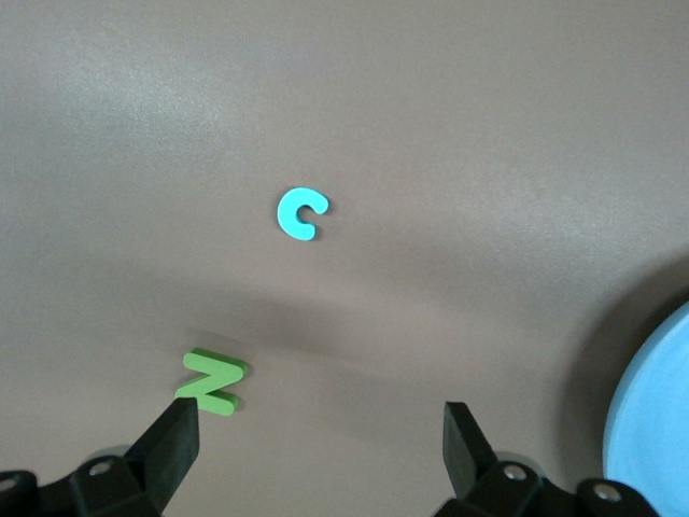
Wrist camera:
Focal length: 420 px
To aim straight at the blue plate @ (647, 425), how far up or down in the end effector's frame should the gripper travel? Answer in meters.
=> 0.031 metres down
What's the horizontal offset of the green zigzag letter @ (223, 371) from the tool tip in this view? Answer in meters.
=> 0.054 metres left
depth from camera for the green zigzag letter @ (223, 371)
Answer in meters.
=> roughly 0.215 metres
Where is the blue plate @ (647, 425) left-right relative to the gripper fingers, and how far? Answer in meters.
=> 0.173 metres right
